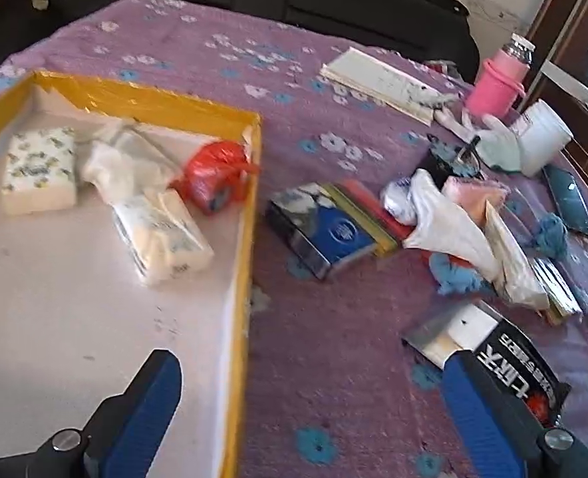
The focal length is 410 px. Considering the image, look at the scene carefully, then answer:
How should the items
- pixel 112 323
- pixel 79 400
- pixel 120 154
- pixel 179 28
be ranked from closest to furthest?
1. pixel 79 400
2. pixel 112 323
3. pixel 120 154
4. pixel 179 28

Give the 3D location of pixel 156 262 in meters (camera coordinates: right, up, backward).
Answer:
(-0.081, -0.014, -0.232)

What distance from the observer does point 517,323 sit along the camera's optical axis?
12.77 inches

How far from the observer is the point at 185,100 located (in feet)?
1.13

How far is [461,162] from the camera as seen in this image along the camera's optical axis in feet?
1.29

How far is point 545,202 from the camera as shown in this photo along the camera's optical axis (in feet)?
1.76

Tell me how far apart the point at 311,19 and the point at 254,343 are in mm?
1530

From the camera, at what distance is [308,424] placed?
20.9 centimetres

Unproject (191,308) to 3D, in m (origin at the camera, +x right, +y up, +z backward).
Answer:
(-0.061, -0.041, -0.237)

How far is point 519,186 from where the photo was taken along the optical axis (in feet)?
1.74

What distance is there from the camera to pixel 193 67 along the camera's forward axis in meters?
0.49

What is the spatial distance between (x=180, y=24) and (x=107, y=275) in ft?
1.77

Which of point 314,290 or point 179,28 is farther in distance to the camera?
point 179,28

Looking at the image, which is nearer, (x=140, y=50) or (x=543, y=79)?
(x=140, y=50)

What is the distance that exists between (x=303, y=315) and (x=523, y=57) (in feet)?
2.15

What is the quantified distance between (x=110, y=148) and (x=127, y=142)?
23mm

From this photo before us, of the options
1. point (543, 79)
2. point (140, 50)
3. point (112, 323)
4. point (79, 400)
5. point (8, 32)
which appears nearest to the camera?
point (79, 400)

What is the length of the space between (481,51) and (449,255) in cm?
190.8

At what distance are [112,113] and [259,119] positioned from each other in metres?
0.14

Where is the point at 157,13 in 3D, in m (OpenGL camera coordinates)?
(-0.245, 0.397, -0.618)

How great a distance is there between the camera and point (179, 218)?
26.0cm

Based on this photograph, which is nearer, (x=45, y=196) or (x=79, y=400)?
(x=79, y=400)

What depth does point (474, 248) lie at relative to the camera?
30.8 centimetres
